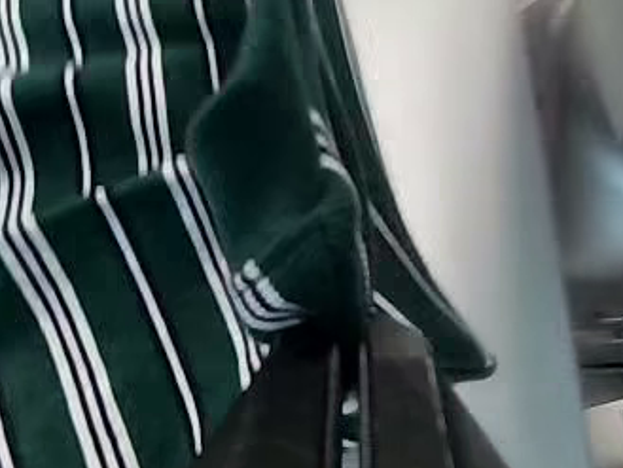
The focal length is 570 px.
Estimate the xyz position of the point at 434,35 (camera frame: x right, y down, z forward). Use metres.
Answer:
(0.040, -0.064, 0.190)

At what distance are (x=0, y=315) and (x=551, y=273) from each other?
0.467 feet

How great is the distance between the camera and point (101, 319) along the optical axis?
0.132 meters

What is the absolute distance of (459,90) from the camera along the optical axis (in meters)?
0.183

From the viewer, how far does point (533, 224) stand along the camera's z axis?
0.166 metres

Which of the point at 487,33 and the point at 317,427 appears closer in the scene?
the point at 317,427

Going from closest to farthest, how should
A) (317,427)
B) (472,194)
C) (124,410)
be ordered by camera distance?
1. (317,427)
2. (124,410)
3. (472,194)

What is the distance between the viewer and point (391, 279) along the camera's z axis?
13.3cm

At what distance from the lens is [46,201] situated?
0.151 metres

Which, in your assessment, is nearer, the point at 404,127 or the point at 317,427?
the point at 317,427

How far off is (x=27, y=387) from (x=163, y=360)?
3.0cm

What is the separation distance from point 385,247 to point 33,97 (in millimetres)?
110

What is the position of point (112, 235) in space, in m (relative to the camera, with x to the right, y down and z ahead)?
(-0.048, 0.001, 0.139)

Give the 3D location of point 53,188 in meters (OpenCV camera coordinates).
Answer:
(-0.067, -0.012, 0.154)

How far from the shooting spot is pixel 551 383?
0.149 meters

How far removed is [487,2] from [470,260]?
3.62 inches

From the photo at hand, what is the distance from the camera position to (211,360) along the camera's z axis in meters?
0.127

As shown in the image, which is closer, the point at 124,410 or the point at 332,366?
the point at 332,366

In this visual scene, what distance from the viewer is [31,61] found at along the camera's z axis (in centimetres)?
17.7

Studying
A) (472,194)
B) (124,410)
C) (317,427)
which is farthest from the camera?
(472,194)

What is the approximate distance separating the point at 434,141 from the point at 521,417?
84 mm

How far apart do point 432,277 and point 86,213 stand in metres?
0.092

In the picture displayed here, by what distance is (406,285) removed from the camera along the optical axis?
13.2cm
